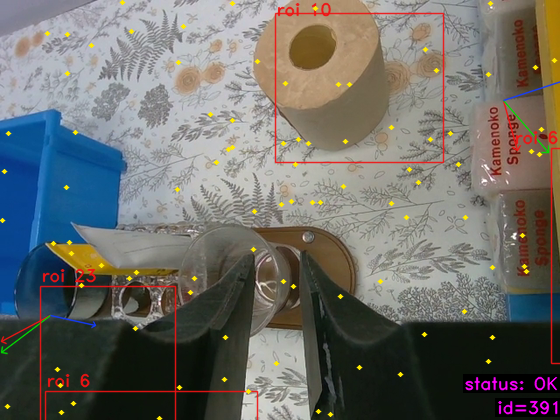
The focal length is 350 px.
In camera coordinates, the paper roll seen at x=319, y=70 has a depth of 27cm.
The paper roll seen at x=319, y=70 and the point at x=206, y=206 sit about 22cm from each other.
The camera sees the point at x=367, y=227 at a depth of 35cm.
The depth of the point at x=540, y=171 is 24cm.
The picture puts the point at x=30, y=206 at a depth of 48cm.
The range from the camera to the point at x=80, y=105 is 53cm.
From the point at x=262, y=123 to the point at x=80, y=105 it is 32cm.
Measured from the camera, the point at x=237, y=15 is 44cm away.
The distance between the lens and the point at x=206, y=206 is 42cm.
